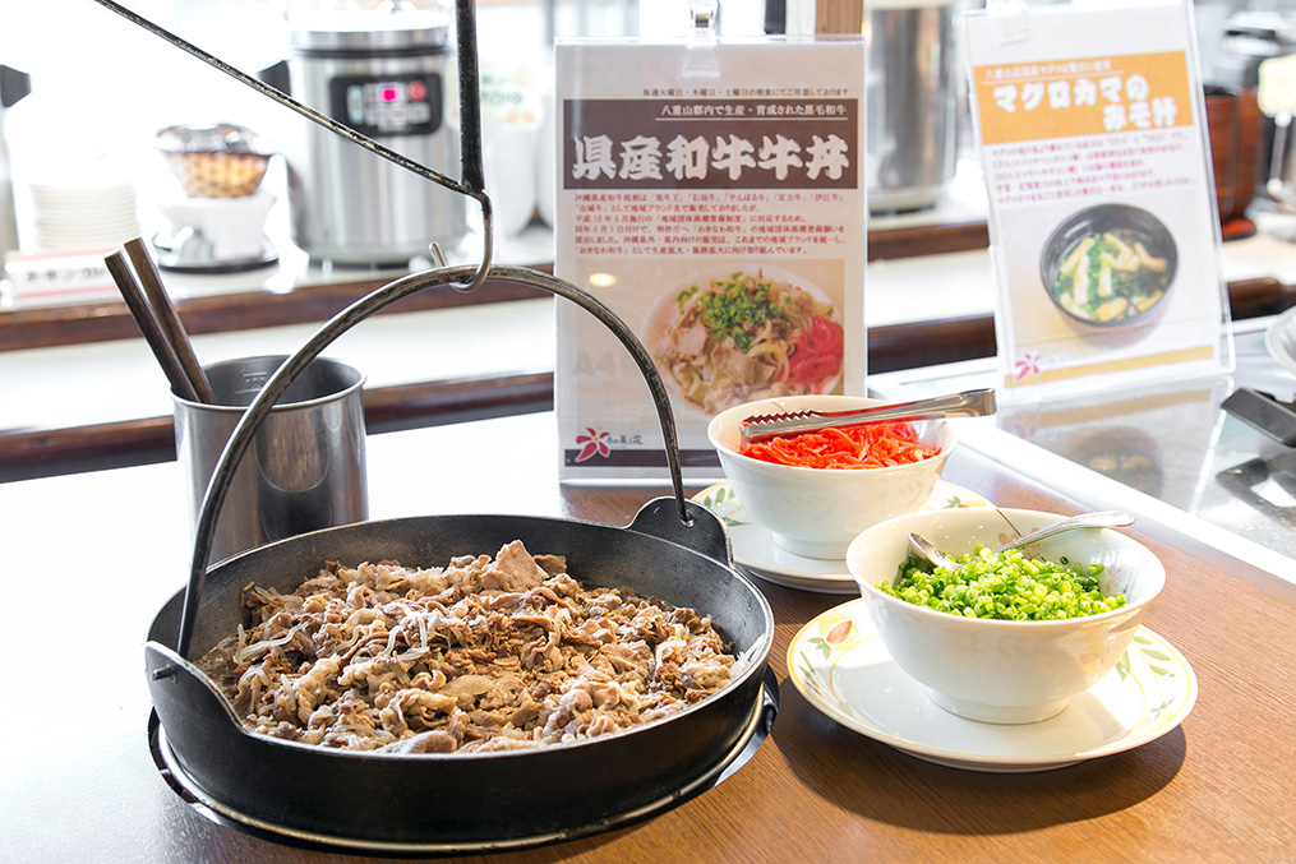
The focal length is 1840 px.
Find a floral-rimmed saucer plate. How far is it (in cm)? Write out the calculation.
Pixel: (963, 743)
Endpoints: (792, 680), (1181, 719)
Size in pixels = √((1181 - 792)² + (719 - 680)²) = 391 px
True size ≈ 22.2 cm
Distance from the camera = focal length · true size / size in pixels = 1840 · 22.2 / 391 = 104.5 cm
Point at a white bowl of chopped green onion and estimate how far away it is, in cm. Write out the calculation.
Pixel: (1005, 606)
Endpoints: (862, 594), (1142, 619)
Size in pixels = √((1142 - 862)² + (619 - 594)²) = 281 px
True size ≈ 15.6 cm
Distance from the camera = focal length · true size / size in pixels = 1840 · 15.6 / 281 = 102.1 cm
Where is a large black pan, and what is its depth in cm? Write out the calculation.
Pixel: (456, 781)
Endpoints: (151, 693), (773, 620)
Size in pixels = √((773 - 151)² + (693 - 620)²) = 626 px
True size ≈ 32.9 cm
Distance from the camera = focal length · true size / size in pixels = 1840 · 32.9 / 626 = 96.7 cm
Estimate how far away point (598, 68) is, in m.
1.38
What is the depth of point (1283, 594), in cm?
121.9
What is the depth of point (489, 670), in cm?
104.8
